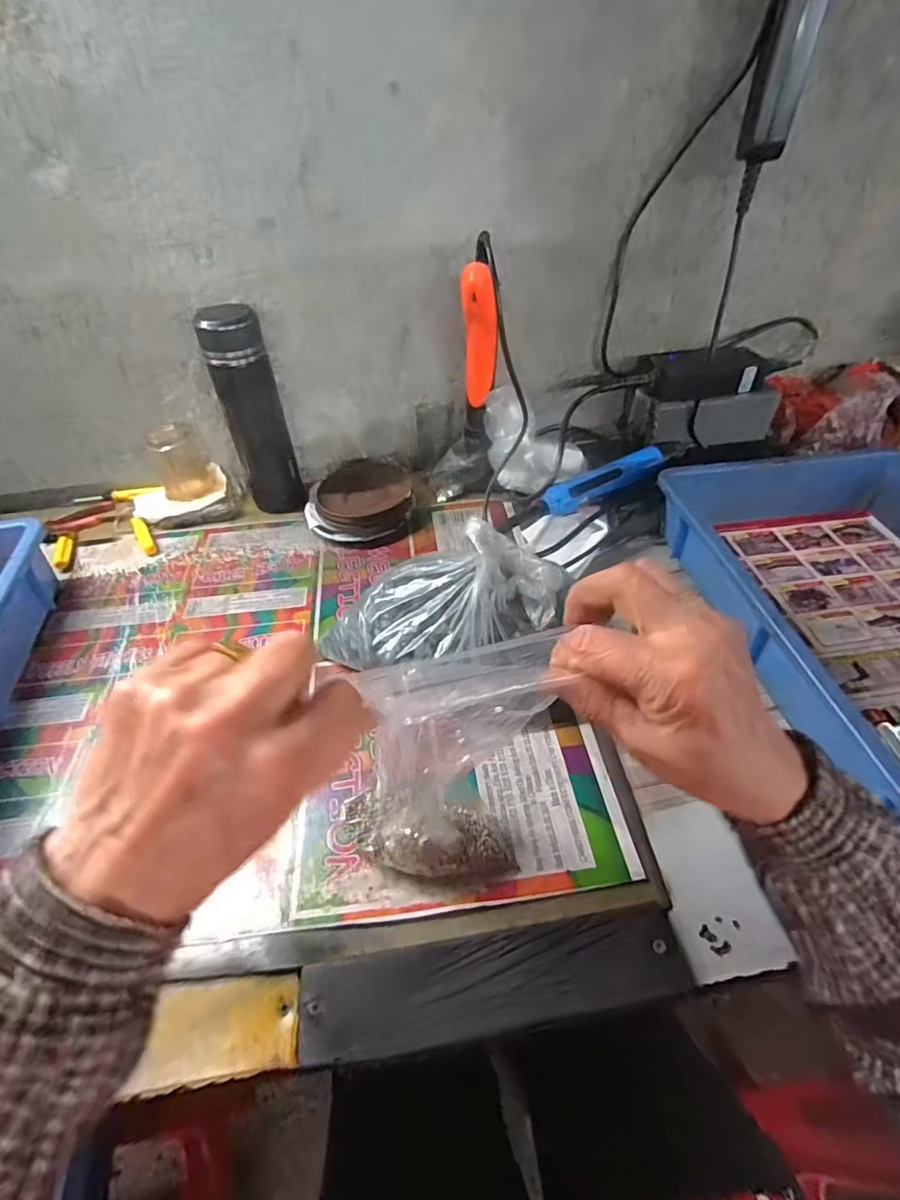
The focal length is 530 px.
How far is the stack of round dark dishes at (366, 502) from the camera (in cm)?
66.4
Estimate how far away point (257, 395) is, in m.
0.591
